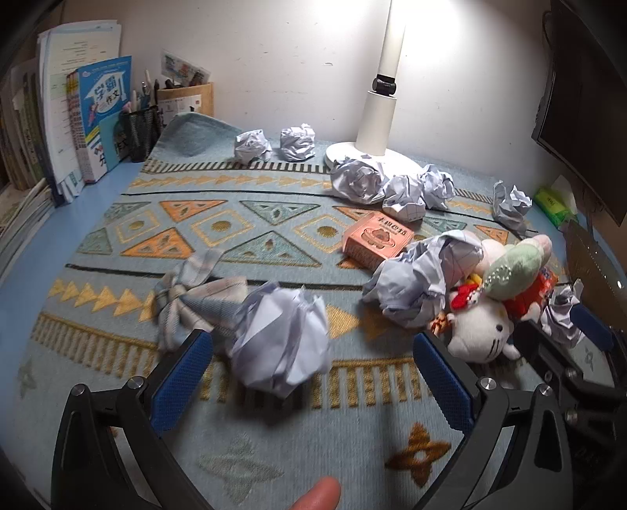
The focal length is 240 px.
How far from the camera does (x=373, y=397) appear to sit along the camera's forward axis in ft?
0.398

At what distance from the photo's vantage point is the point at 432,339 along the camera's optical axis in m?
0.094

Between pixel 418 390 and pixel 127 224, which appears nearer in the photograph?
pixel 418 390

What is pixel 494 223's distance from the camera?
290mm

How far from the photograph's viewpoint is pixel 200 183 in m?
0.267

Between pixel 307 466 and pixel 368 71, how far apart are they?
482 mm

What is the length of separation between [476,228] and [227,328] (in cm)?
31.6

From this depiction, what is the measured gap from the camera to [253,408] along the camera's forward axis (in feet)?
0.364

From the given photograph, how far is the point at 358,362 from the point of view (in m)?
0.137

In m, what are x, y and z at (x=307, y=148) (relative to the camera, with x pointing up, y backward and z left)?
(0.161, -0.316, 0.006)

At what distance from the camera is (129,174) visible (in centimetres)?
28.2

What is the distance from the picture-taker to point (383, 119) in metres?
0.298

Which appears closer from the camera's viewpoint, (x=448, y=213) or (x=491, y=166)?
(x=448, y=213)

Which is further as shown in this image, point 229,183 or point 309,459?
point 229,183

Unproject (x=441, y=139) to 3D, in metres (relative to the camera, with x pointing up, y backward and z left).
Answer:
(0.240, -0.378, -0.256)

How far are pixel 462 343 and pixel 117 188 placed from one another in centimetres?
42.7

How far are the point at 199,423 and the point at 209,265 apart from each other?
4.01 inches
